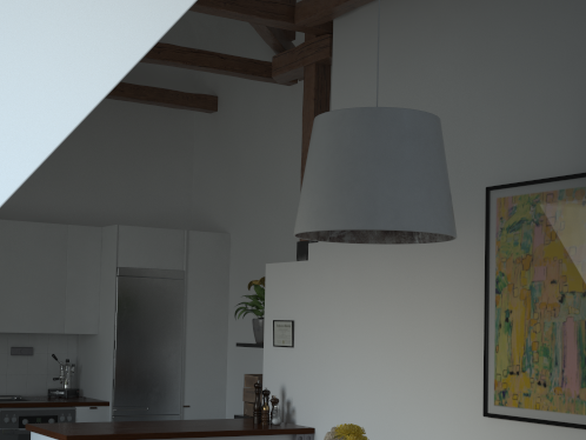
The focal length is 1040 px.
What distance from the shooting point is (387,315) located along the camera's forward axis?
6109 mm

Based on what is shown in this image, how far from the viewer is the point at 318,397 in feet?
21.8

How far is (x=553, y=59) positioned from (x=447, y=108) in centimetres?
77

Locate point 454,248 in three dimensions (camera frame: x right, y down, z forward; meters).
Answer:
(0.87, 0.16, 5.67)

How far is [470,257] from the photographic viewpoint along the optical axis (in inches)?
219

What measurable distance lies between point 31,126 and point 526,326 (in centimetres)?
424

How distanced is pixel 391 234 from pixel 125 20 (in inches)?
143

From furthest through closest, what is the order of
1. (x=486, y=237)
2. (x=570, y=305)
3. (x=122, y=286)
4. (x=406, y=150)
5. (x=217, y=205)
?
(x=217, y=205) → (x=122, y=286) → (x=486, y=237) → (x=570, y=305) → (x=406, y=150)

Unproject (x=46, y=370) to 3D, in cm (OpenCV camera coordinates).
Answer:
(-213, 129, 886)

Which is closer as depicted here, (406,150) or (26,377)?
(406,150)

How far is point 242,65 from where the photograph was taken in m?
8.08

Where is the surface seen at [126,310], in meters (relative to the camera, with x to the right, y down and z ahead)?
(-1.36, 0.74, 8.47)

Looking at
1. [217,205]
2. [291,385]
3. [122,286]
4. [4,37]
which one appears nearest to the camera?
[4,37]

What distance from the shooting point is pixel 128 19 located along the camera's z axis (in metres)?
1.27

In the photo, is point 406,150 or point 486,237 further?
point 486,237

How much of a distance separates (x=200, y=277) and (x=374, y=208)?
4877 mm

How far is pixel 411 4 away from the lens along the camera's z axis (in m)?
6.16

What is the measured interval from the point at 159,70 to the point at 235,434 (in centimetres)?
439

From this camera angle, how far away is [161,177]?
9.60m

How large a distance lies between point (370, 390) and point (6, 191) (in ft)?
17.0

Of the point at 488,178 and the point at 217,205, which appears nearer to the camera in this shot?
the point at 488,178

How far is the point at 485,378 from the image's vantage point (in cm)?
534

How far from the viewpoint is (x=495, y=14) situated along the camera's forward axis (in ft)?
18.2
